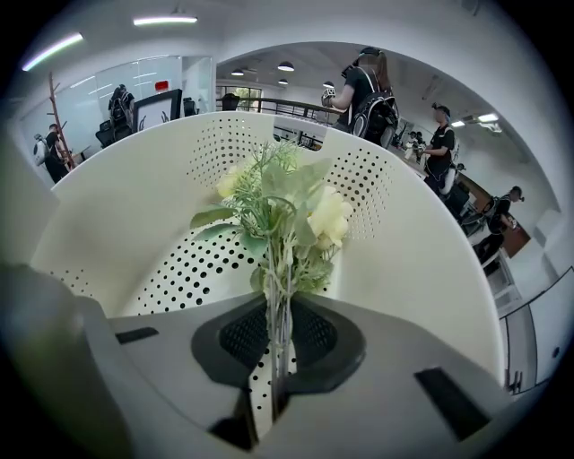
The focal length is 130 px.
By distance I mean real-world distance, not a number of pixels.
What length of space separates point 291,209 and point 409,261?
0.091 m

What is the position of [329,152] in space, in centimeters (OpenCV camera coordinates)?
(5.9, -9.7, 16.0)

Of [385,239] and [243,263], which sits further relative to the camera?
[243,263]

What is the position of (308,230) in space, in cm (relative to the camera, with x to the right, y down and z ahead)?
(1.8, 0.3, 10.1)

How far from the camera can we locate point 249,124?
165 mm

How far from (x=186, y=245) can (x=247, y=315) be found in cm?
15.5

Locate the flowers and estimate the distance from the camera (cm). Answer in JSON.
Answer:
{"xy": [288, 211], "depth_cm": 10.4}

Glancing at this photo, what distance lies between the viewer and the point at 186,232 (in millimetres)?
175

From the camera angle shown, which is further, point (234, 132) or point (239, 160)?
point (239, 160)

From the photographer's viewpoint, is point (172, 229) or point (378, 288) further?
point (172, 229)

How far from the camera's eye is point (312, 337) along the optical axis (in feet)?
0.226

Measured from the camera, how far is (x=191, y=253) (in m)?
0.160

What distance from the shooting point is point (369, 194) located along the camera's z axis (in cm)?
15.5

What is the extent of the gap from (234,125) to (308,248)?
20.3 centimetres

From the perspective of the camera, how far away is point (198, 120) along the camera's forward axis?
0.130 metres

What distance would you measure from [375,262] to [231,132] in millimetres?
248

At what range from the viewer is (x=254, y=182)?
11.9 cm

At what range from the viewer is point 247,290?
5.60 inches
